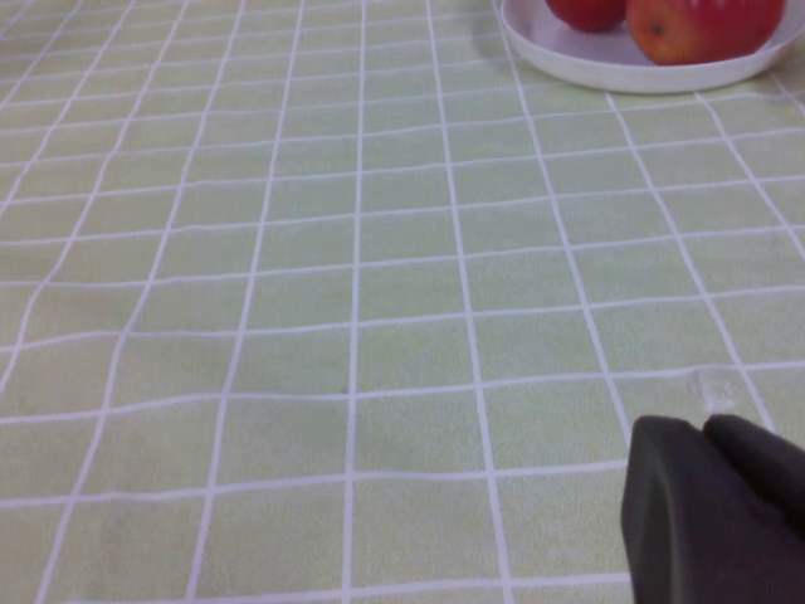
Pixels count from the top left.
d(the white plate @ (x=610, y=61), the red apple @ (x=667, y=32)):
52 mm
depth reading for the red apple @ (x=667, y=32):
412 mm
